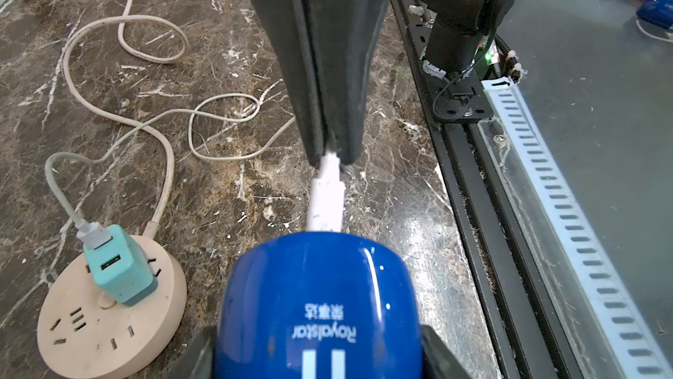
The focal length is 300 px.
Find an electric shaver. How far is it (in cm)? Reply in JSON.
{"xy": [320, 272], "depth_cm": 7.7}
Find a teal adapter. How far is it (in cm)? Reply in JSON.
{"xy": [118, 265], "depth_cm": 20.7}
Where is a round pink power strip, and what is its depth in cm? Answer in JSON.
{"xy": [107, 330], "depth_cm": 22.7}
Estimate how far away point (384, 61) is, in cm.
44.4
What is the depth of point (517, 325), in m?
0.253
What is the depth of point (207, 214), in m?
0.311
